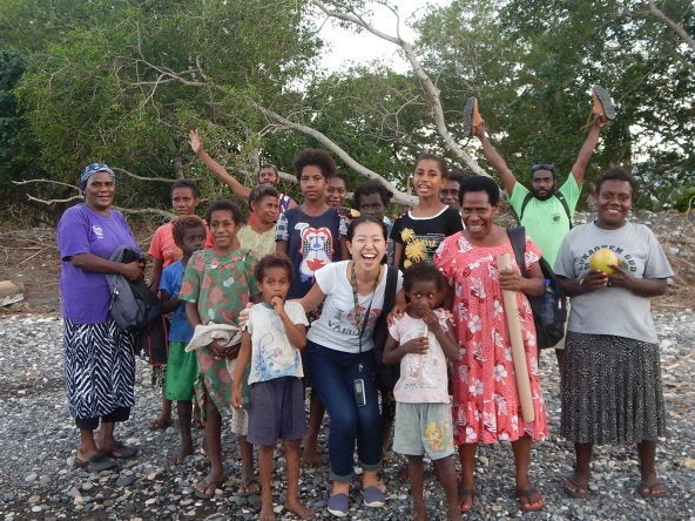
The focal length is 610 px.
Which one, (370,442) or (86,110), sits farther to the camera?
(86,110)

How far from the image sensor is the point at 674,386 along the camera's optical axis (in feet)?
19.2

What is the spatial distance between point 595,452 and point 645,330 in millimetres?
1253

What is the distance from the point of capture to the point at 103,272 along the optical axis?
4.09 m

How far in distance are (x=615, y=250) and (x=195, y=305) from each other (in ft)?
8.16

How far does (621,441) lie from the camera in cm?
344

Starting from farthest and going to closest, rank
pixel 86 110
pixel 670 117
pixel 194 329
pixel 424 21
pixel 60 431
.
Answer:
pixel 424 21 → pixel 670 117 → pixel 86 110 → pixel 60 431 → pixel 194 329

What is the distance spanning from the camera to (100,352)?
417cm

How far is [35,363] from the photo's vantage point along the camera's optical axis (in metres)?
7.28

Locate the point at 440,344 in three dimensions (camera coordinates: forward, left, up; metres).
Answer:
(3.25, -0.49, -0.44)

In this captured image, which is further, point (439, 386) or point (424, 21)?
point (424, 21)

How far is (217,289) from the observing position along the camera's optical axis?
3721mm

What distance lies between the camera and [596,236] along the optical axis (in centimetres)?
350

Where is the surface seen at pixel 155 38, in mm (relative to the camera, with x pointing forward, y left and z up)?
(11583, 3608, 4182)

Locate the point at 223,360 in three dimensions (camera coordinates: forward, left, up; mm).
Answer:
(3707, 746, -605)

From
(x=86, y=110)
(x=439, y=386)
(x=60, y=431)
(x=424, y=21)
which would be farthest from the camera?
(x=424, y=21)

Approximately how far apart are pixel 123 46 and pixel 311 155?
341 inches

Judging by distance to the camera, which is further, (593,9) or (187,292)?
(593,9)

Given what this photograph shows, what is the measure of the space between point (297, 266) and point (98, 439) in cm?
208

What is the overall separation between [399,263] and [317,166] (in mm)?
851

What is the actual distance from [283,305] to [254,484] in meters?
1.18

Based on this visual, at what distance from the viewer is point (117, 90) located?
36.2 ft

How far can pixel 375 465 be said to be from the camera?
143 inches
